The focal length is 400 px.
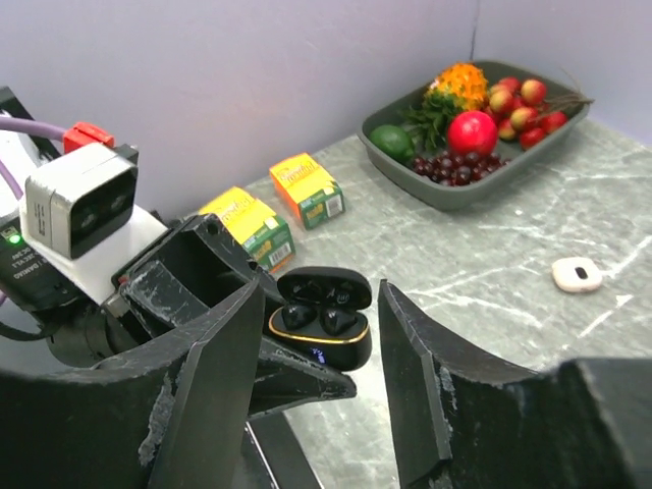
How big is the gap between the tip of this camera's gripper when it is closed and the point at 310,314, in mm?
66

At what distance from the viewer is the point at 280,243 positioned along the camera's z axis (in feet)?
1.845

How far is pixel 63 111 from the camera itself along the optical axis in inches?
20.89

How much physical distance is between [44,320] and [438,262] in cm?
45.1

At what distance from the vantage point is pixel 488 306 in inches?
19.89

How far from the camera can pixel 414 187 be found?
616mm

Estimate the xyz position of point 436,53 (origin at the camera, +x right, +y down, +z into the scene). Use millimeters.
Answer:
(209, -382, 806)

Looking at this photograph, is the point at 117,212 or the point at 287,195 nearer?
the point at 117,212

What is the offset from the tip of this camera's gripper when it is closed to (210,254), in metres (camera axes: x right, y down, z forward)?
(-0.064, -0.012, 0.076)

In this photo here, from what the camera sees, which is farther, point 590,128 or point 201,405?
point 590,128

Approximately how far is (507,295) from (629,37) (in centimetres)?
45.5

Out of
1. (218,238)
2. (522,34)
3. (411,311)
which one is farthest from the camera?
(522,34)

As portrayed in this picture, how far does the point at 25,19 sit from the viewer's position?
45.9 centimetres

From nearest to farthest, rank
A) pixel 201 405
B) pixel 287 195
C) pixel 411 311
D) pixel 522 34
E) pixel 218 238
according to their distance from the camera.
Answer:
pixel 201 405 → pixel 411 311 → pixel 218 238 → pixel 287 195 → pixel 522 34

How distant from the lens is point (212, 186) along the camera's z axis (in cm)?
71.8

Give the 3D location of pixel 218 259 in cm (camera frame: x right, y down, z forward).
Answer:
(-6.5, 1.0, 22.5)

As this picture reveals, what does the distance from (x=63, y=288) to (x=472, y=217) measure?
20.61 inches

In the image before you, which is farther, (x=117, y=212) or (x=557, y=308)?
(x=557, y=308)

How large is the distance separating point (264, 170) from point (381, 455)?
0.526 meters

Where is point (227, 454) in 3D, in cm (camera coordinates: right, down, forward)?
(-2.7, 5.4, 10.0)

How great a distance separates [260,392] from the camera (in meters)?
0.222

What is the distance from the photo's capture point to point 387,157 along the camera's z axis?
620 mm

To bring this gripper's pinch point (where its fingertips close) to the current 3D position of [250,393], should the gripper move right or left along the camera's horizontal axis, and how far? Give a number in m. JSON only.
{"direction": "left", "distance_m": 0.021}

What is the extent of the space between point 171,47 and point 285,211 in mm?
285

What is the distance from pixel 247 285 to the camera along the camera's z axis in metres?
0.139

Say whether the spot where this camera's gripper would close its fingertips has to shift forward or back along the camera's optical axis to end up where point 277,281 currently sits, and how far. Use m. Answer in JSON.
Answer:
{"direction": "forward", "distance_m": 0.074}

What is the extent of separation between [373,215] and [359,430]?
1.045ft
